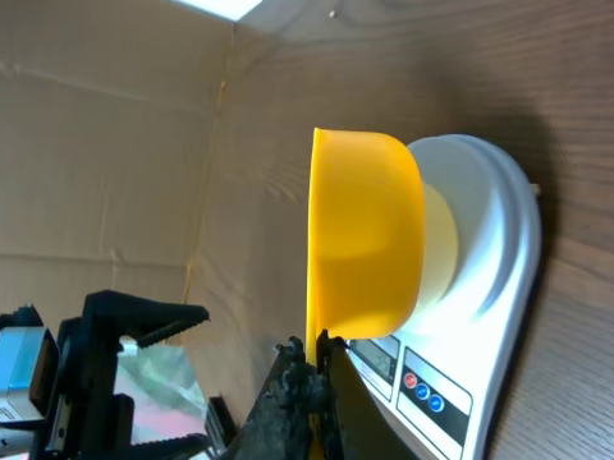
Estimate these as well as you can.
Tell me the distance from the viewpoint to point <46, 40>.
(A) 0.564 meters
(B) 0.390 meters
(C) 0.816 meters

C

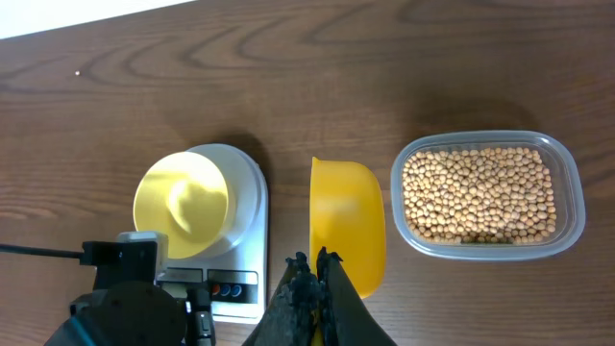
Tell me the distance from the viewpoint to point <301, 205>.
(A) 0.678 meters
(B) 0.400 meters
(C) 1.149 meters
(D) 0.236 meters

B

